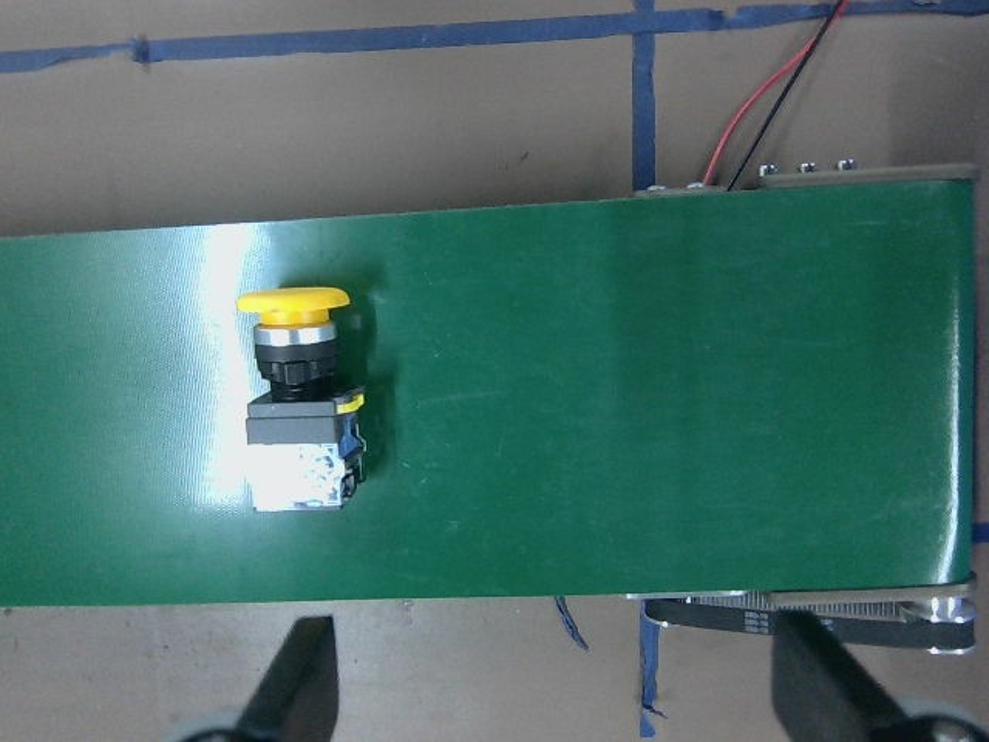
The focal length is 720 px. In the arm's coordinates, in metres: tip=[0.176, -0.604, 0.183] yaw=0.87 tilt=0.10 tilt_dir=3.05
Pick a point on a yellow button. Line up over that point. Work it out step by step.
Yellow button: at (283, 308)
Where the gripper would land: (547, 510)
Gap right in the picture ~ -0.092 m
Gap up in the picture ~ 0.079 m
Picture right, in the arm's axes = (cos(yaw), sin(yaw)) = (cos(0.87), sin(0.87)) = (0.645, 0.764)
Picture up, in the arm's axes = (-sin(yaw), cos(yaw)) = (-0.764, 0.645)
Move = gap right * picture right + gap up * picture up = -0.092 * (0.645, 0.764) + 0.079 * (-0.764, 0.645) = (-0.120, -0.019) m
New position = tip + move = (0.176, -0.604) + (-0.120, -0.019) = (0.056, -0.623) m
Length of the move = sqrt((-0.120)**2 + (-0.019)**2) = 0.121 m
Lined up before moving (within 0.02 m)? 0.121 >= 0.02, so no
